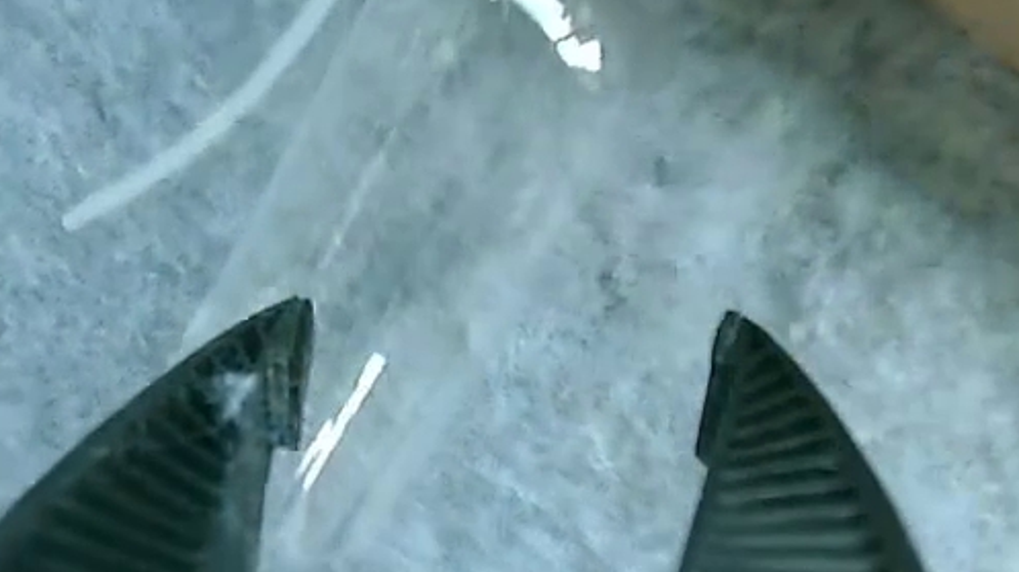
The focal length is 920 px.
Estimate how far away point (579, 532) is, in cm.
16.7
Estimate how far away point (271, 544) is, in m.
0.170
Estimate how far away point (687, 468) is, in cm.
16.4
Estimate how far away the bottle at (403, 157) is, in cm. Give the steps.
Actual size ≈ 4.8 cm
Edge pixels: (311, 108), (564, 243)
Size in the image = √((564 - 311)² + (243 - 108)²) = 287 px
Depth = focal length · actual size / size in the image = 920 · 4.8 / 287 = 15.4 cm
